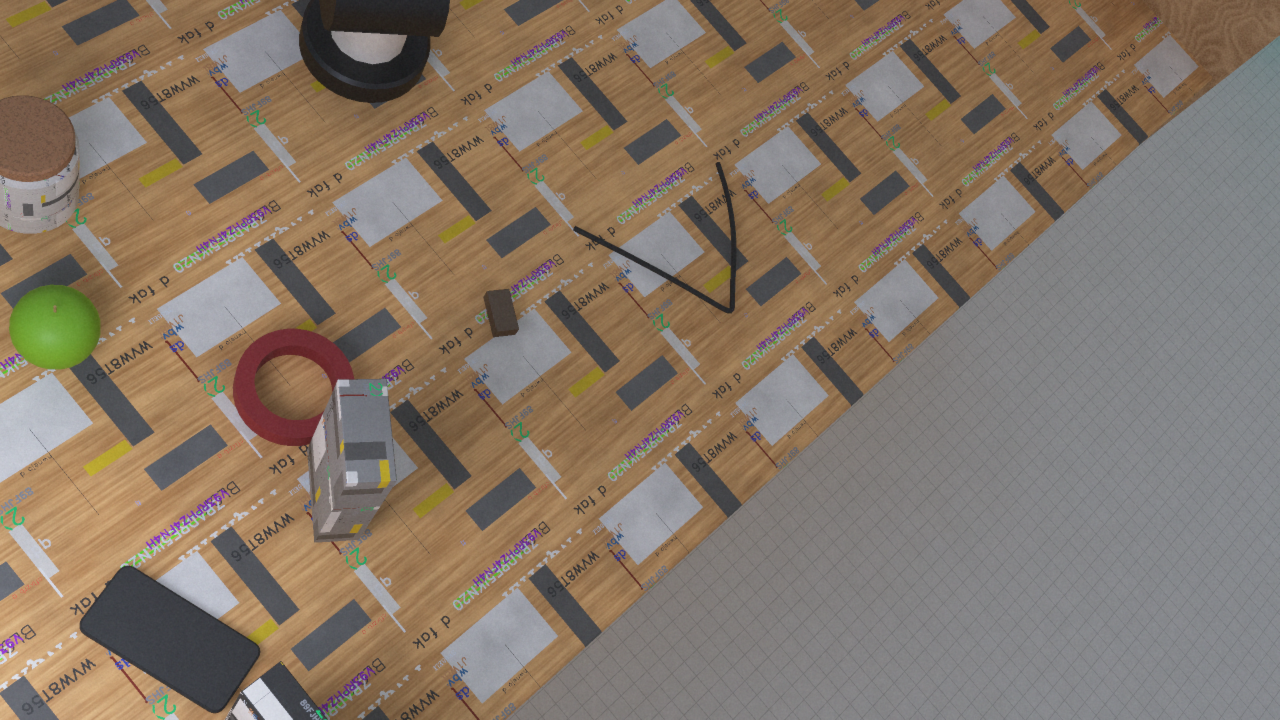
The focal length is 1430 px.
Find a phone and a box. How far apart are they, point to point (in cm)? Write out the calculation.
Phone: pixel (170, 639), depth ≈ 124.3 cm
Box: pixel (351, 460), depth ≈ 117.3 cm
Difference across the image ≈ 23.5 cm
Depth difference = 124.3 − 117.3 = 7.0 cm
Total distance = √(difference across the image² + depth difference²) = √(23.5² + 7.0²) = 24.5 cm
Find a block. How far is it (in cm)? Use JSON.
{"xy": [501, 313], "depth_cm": 146.4}
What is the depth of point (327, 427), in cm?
124.8
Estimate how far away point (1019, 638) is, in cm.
244.0
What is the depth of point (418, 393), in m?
1.418
